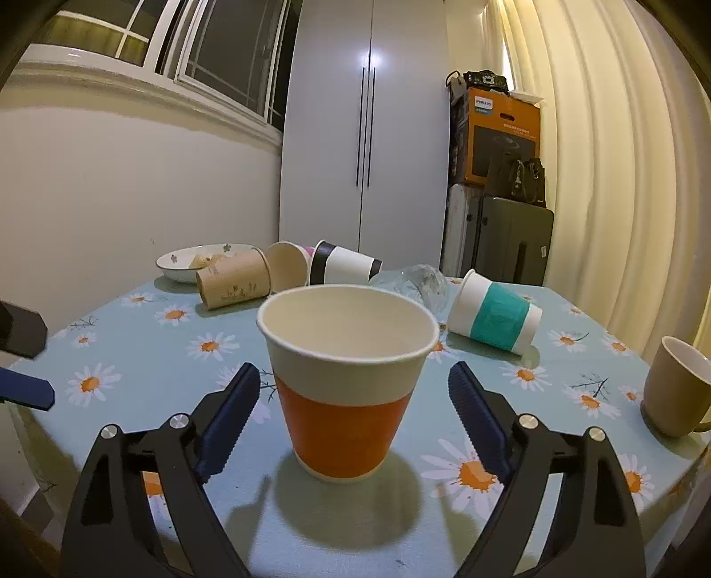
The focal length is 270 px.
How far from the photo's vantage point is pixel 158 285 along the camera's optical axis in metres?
0.38

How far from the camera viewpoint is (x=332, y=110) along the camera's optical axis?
53.67 inches

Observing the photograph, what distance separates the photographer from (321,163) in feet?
4.87

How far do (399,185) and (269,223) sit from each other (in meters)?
0.80

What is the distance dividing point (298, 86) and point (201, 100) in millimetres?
923

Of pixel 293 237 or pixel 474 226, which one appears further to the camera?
pixel 293 237

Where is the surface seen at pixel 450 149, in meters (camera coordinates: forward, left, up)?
(1.380, -0.585, 0.868)

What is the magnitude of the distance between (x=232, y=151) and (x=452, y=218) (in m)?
1.21

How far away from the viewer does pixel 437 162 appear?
1.41m

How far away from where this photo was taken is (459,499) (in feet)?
0.35

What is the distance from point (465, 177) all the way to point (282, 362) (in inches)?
54.82

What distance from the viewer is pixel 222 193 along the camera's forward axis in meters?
1.00

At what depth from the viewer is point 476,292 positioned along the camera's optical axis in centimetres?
24.9

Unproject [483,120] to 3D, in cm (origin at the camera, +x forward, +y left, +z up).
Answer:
(104.4, -65.6, 87.9)

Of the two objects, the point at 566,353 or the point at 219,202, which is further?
the point at 219,202

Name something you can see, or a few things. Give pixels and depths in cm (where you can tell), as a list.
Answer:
- black-and-white cup [344,263]: 36.1 cm
- teal-banded cup [492,318]: 23.9 cm
- clear glass [423,279]
- orange-and-white paper cup [346,383]: 8.4 cm
- beige mug [676,386]
- daisy tablecloth [146,351]: 21.0 cm

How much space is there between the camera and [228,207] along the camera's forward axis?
1067 millimetres

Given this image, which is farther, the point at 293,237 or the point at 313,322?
the point at 293,237
